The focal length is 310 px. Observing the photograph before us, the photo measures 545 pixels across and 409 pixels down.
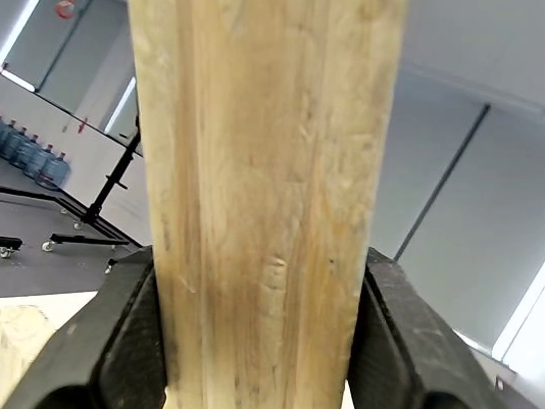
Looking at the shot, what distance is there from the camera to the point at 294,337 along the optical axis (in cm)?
6.8

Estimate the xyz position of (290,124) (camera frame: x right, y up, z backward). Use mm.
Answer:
(3, 15, -61)

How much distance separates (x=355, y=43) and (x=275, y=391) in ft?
0.251

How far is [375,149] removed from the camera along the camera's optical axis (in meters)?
0.061

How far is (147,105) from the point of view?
63 mm

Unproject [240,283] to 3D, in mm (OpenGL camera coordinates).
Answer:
(-7, -17, -66)

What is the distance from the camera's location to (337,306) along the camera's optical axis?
0.065 m

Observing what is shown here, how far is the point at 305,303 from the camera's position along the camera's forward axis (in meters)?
0.065

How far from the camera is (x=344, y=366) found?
0.069 metres

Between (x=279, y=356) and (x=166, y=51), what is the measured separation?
0.223 feet

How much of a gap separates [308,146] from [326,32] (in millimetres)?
20

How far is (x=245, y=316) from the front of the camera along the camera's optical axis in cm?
6.7

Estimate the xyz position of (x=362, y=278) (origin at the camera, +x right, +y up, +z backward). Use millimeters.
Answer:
(19, -16, -66)

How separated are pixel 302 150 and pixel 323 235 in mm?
17

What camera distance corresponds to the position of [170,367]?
71 millimetres

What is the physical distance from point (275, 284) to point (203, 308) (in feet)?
0.057

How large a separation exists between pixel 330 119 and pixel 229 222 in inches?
1.12

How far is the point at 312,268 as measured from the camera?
0.207 ft
